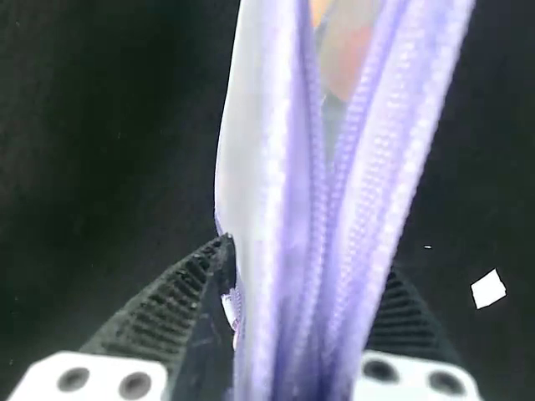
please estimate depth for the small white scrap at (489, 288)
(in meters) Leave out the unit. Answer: 0.274
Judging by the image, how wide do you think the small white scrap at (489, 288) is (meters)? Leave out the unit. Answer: 0.023
